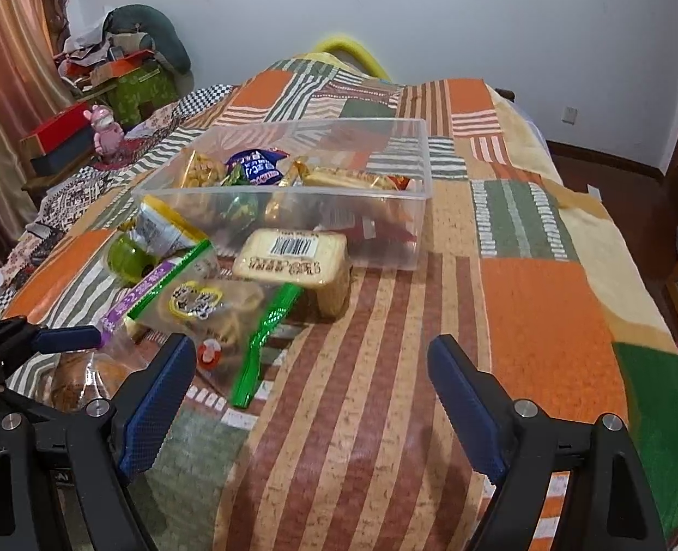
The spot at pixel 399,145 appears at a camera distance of 343 millimetres.
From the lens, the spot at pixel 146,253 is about 266 millimetres away.
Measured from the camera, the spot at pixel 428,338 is 202 millimetres away.
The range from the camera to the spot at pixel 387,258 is 255 millimetres.
